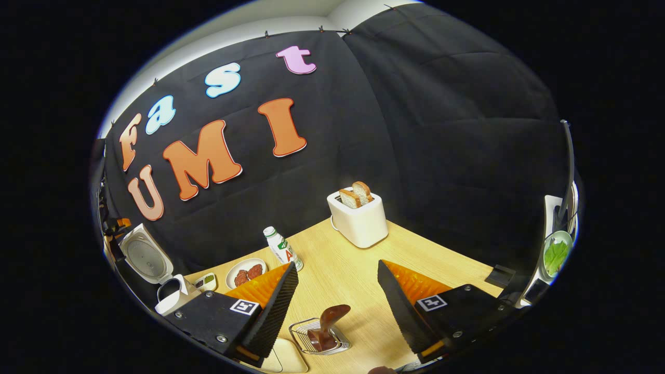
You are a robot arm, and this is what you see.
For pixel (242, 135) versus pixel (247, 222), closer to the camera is pixel (242, 135).
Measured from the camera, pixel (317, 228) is 72 cm away.
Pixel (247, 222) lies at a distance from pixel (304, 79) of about 86 cm.
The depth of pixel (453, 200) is 63 cm.
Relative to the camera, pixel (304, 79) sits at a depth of 65 cm.
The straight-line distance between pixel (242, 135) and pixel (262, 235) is 55 cm.
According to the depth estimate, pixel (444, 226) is 71 cm from the camera.
